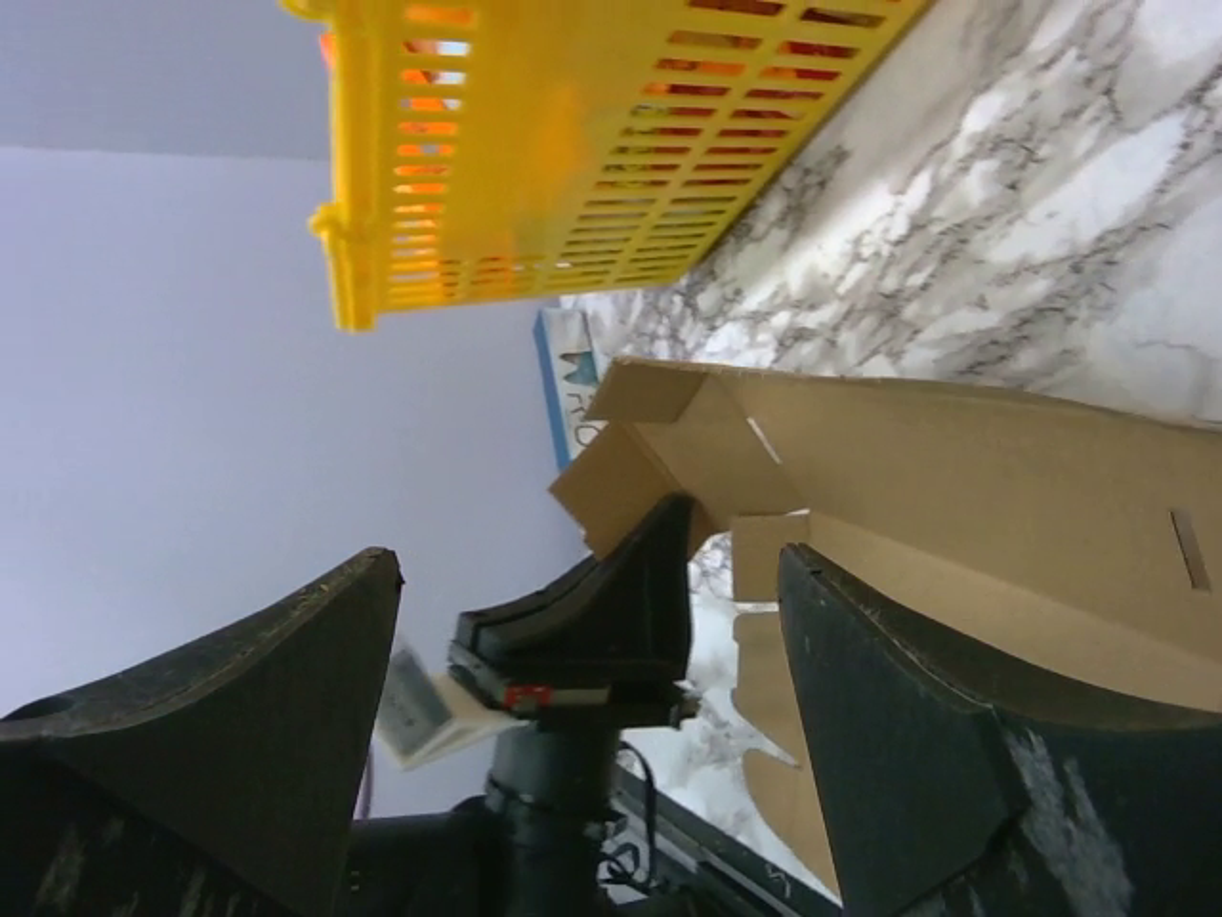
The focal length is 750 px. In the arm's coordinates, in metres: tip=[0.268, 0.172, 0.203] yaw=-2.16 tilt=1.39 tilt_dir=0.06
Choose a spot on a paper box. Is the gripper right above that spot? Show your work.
Paper box: pixel (1051, 526)
Where the gripper would land: (1196, 535)
Offset right in the picture ≈ -0.040 m
Offset up in the picture ≈ 0.001 m
Picture right, in the arm's axes = (cos(yaw), sin(yaw)) = (cos(-2.16), sin(-2.16)) = (-0.556, -0.831)
Picture up, in the arm's axes = (-sin(yaw), cos(yaw)) = (0.831, -0.556)
Move = offset right × picture right + offset up × picture up = -0.040 × (-0.556, -0.831) + 0.001 × (0.831, -0.556) = (0.023, 0.033) m
Target = tip + move = (0.268, 0.172) + (0.023, 0.033) = (0.291, 0.205) m
Distance to move = √(0.023² + 0.033²) = 0.040 m
Lined up (within 0.02 m)? 0.040 ≥ 0.02, so no
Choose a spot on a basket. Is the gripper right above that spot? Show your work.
Basket: pixel (531, 148)
Where the gripper would land: (1196, 535)
Offset right in the picture ≈ -0.187 m
Offset up in the picture ≈ 0.170 m
Picture right, in the arm's axes = (cos(yaw), sin(yaw)) = (cos(-2.16), sin(-2.16)) = (-0.556, -0.831)
Picture up, in the arm's axes = (-sin(yaw), cos(yaw)) = (0.831, -0.556)
Move = offset right × picture right + offset up × picture up = -0.187 × (-0.556, -0.831) + 0.170 × (0.831, -0.556) = (0.245, 0.061) m
Target = tip + move = (0.268, 0.172) + (0.245, 0.061) = (0.513, 0.233) m
Distance to move = √(0.245² + 0.061²) = 0.252 m
Lined up (within 0.02 m)? 0.252 ≥ 0.02, so no
